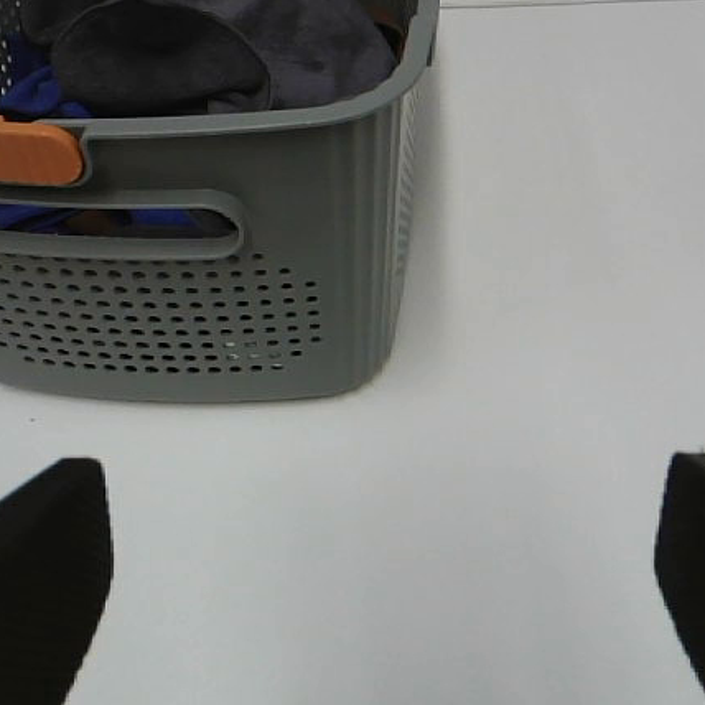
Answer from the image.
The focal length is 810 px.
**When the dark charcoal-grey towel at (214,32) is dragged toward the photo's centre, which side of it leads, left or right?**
right

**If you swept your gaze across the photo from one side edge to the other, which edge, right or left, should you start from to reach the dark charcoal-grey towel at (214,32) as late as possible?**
right

